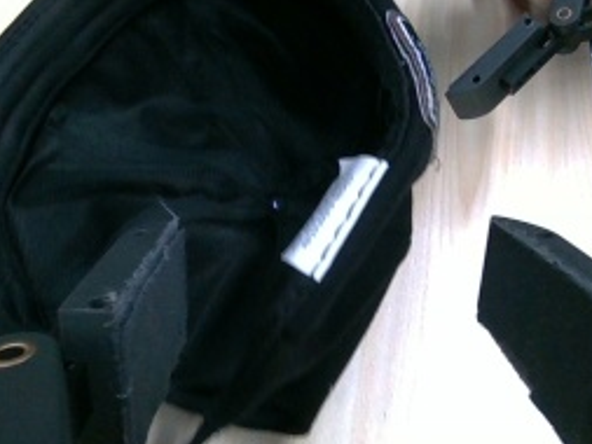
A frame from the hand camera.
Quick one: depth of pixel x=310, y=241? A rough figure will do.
around 12 centimetres
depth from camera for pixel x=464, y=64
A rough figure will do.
around 28 centimetres
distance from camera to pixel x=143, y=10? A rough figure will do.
around 22 centimetres
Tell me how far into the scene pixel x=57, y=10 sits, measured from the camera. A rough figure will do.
around 21 centimetres
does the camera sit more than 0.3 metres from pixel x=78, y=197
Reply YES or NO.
NO
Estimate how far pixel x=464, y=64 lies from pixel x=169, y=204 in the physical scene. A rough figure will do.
around 18 centimetres
